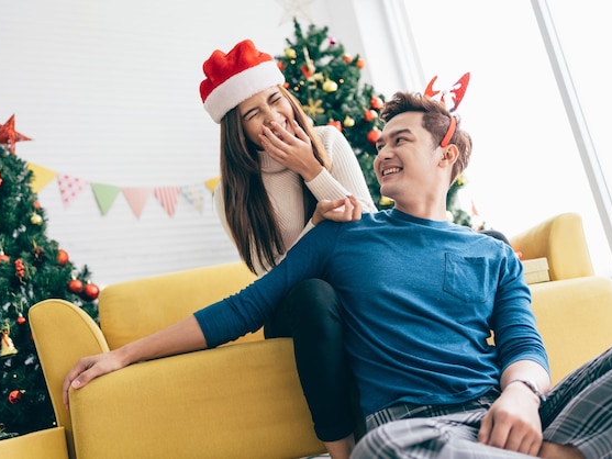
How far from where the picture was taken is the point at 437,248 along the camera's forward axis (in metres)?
1.45

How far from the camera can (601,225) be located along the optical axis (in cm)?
312

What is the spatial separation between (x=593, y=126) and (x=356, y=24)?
71.1 inches

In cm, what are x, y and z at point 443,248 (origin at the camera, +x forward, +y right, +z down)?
(145, 30, 4)

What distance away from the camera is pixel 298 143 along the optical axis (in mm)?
1883

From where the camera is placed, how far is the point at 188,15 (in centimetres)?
399

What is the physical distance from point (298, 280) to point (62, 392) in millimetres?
721

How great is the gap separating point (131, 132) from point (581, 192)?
7.91 ft

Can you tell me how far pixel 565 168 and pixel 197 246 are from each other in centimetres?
201

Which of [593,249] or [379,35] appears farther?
[379,35]

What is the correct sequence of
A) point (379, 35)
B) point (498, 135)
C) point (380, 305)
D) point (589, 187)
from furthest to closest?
point (379, 35) > point (498, 135) > point (589, 187) > point (380, 305)

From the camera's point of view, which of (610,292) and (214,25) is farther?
(214,25)

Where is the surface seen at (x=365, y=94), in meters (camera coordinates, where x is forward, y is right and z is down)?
(3.43, 0.31, -0.71)

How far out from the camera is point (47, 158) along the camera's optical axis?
3435 millimetres

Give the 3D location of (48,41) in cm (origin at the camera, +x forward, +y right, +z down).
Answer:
(358, -142, -104)

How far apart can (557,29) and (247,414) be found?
2554mm

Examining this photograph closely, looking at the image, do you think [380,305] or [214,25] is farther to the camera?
[214,25]

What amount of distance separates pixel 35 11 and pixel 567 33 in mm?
2790

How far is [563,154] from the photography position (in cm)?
328

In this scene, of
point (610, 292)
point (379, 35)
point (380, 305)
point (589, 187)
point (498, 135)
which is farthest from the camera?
point (379, 35)

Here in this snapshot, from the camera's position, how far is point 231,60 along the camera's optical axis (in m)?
2.16

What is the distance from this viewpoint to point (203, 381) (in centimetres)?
153

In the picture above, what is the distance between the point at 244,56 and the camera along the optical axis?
7.04 ft
